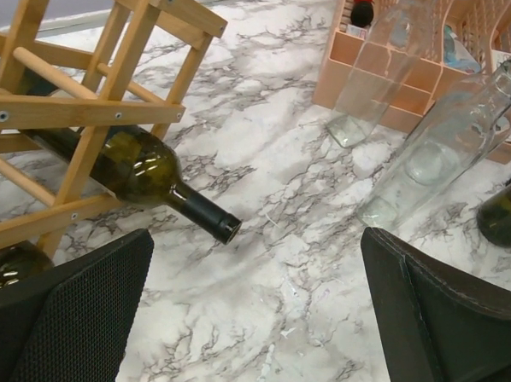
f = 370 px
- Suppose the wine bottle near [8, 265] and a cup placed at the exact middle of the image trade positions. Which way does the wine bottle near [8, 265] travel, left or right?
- Right
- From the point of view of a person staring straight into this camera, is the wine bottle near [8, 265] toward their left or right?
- Right
